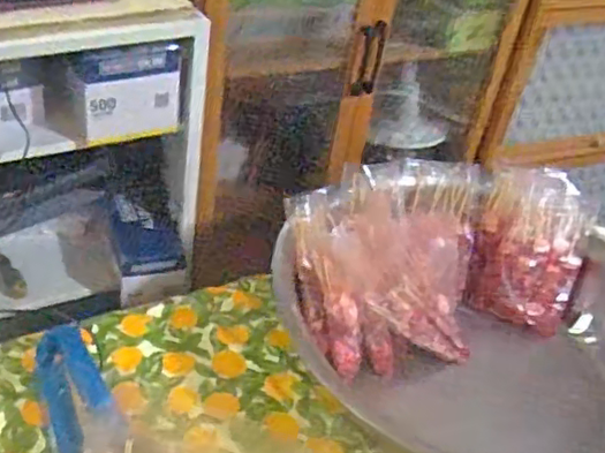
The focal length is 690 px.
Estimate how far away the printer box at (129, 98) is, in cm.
103.6
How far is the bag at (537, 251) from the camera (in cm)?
109.4
